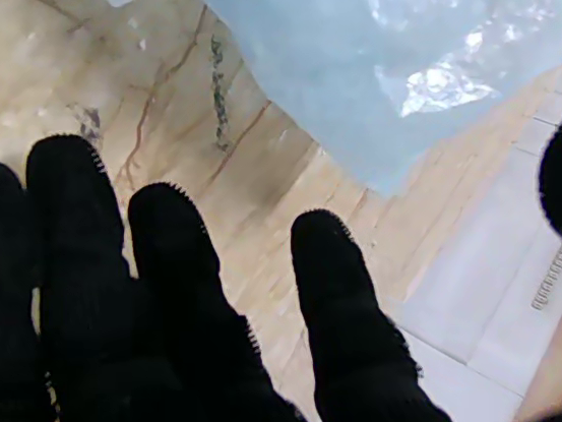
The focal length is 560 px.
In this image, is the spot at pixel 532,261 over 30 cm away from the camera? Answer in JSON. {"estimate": true}
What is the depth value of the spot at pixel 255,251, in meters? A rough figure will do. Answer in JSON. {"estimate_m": 0.26}
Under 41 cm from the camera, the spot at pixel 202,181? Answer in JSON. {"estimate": true}
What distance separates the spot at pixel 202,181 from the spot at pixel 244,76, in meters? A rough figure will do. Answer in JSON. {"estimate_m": 0.04}
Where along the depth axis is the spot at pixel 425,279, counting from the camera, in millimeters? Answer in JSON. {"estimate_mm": 543}
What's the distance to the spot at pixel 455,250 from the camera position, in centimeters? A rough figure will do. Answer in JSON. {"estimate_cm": 56}
